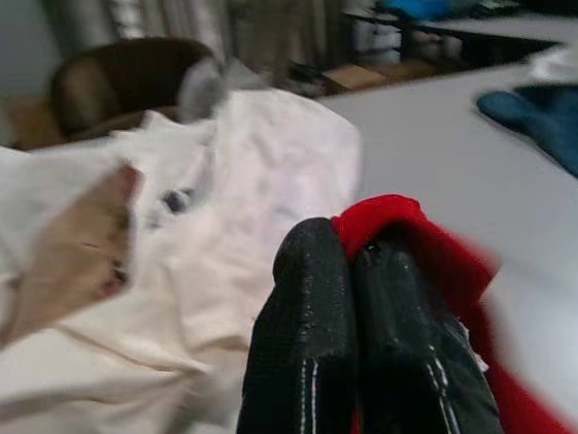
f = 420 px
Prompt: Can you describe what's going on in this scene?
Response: A black gripper is holding a piece of red fabric above a pale table. White and cream fabric is heaped on the left with a brown piece among it, and a dark blue item lies on the right. A brown chair and some clutter are blurred in the background.

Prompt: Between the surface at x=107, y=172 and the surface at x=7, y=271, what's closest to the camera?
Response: the surface at x=7, y=271

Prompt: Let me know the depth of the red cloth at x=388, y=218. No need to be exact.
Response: 3 in

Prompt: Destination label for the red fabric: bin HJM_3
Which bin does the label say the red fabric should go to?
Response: The label says it should go to bin HJM_3.

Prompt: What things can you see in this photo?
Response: There is a black gripper, red fabric, a pile of white and cream fabric, a brown piece of material, a dark blue item, a table and a chair.

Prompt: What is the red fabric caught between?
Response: The black gripper fingers

